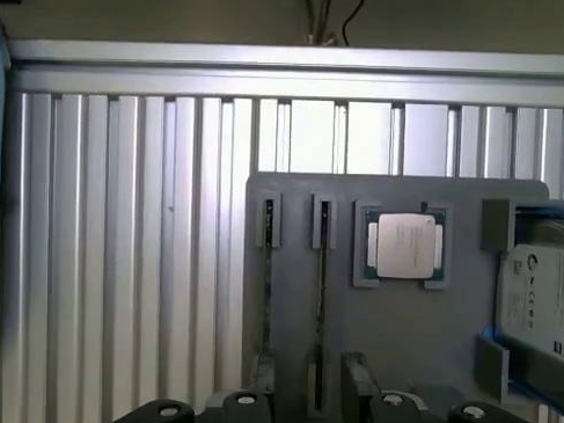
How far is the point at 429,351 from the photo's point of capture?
1.022ft

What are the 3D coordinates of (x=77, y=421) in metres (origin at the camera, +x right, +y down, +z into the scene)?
(-0.146, 0.150, 0.316)

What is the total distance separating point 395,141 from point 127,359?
0.799 ft

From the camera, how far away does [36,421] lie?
31.6 centimetres

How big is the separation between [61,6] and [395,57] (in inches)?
45.84

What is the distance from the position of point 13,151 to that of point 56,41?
0.273ft

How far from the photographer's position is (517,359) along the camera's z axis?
279 mm

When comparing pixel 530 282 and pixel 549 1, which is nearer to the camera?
pixel 530 282

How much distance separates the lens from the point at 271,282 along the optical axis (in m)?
0.311

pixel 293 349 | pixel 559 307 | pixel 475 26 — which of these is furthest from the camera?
pixel 475 26

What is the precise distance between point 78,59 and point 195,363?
229 mm

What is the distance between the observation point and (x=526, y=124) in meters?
0.323

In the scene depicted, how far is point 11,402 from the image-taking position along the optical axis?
0.316 meters

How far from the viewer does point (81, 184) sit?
1.053 ft

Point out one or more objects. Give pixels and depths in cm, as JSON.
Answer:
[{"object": "ram", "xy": [321, 313], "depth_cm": 30.8}, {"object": "ribbed metal worktop", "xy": [138, 233], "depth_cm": 32.1}, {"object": "square processor", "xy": [403, 246], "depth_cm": 29.9}, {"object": "holder", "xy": [449, 337], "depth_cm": 31.2}]

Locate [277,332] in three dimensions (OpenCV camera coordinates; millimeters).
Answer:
(-3, 83, 311)

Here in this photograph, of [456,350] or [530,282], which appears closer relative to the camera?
[530,282]

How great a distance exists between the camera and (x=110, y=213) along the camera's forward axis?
0.322m
